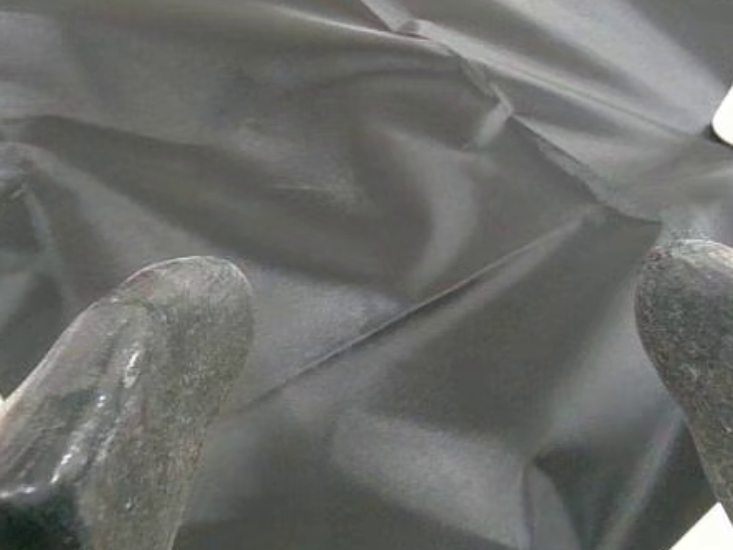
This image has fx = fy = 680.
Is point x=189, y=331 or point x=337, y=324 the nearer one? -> point x=189, y=331
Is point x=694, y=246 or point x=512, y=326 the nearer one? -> point x=694, y=246
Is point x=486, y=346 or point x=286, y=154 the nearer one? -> point x=486, y=346
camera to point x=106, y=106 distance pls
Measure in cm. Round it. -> 26
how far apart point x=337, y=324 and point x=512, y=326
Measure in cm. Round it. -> 5
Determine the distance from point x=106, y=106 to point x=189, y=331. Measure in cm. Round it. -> 20
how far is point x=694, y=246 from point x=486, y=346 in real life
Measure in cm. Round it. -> 12
